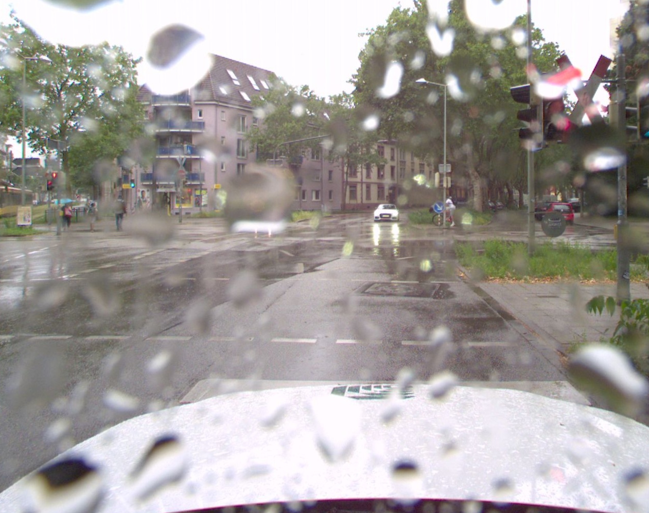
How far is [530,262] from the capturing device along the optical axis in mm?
9828

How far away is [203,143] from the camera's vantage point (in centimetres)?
5373

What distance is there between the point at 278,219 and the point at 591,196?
2842 centimetres

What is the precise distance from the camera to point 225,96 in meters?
54.6

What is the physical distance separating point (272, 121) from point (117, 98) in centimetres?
1974

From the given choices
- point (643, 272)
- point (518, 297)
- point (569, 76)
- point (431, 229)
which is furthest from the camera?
point (431, 229)

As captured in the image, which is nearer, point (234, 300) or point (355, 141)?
point (234, 300)

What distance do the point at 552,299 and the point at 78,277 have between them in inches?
348

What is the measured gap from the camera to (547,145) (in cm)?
674

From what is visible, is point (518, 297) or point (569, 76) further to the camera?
point (518, 297)

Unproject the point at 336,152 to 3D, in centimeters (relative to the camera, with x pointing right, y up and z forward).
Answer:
(177, 1320, 6294)

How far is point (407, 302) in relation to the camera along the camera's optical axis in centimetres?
2746

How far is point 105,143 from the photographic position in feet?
114

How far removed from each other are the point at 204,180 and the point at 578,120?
166ft

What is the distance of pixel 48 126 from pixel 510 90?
37.0 metres

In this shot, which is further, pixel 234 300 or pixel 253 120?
pixel 253 120

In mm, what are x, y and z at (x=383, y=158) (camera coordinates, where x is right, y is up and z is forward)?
(8362, 13417, 67441)

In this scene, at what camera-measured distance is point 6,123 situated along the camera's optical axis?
104 feet

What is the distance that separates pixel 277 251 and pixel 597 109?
25061 mm

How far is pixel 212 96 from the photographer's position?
52.9 meters

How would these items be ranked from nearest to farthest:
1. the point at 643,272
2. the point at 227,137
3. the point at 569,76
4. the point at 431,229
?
1. the point at 569,76
2. the point at 643,272
3. the point at 431,229
4. the point at 227,137

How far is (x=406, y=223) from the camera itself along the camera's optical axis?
3408cm

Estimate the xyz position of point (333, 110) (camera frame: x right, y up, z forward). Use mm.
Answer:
(1318, 18861, 63772)
